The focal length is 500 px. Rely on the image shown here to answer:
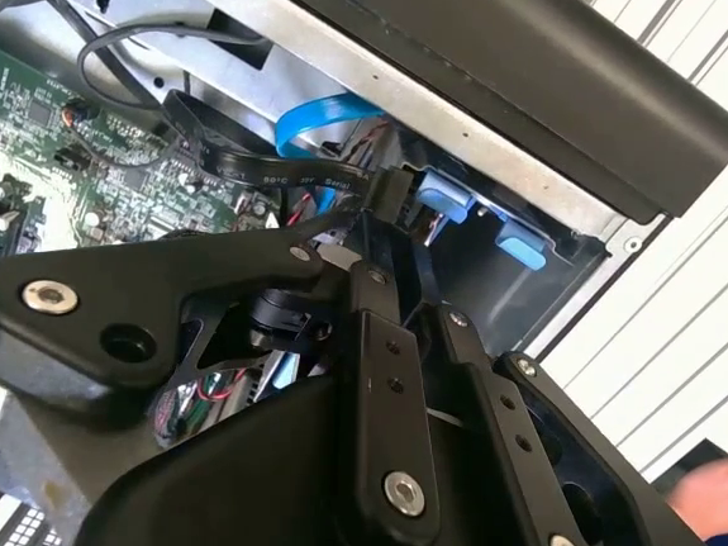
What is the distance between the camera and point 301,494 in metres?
0.068

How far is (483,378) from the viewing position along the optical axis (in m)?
0.101

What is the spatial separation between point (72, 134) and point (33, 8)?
0.066 meters

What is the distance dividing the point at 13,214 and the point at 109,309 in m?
0.289

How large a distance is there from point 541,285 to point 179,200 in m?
0.218

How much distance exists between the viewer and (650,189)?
0.139 meters

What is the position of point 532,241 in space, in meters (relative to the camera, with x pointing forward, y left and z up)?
(0.161, -0.054, 0.010)

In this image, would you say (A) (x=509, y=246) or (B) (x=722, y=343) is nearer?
(A) (x=509, y=246)

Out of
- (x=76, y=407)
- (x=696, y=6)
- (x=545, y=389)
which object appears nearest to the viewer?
(x=76, y=407)

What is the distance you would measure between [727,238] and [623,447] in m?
0.189

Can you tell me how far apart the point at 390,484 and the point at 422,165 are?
0.108 meters

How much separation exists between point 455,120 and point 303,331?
0.226ft

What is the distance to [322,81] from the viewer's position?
19.5cm

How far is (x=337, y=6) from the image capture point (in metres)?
0.122

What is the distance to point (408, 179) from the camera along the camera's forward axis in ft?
0.414

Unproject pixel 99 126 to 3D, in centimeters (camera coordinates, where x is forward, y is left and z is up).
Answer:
(28.4, 15.0, 8.4)

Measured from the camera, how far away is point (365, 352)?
88mm

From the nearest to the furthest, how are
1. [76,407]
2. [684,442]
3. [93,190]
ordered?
[76,407], [93,190], [684,442]

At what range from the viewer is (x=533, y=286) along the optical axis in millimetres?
187

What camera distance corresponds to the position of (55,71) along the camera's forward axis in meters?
0.279

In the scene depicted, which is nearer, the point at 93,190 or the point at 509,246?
the point at 509,246

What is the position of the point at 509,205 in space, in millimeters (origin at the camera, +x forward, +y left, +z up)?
(153, -45, 21)

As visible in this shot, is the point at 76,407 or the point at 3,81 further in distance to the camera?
the point at 3,81
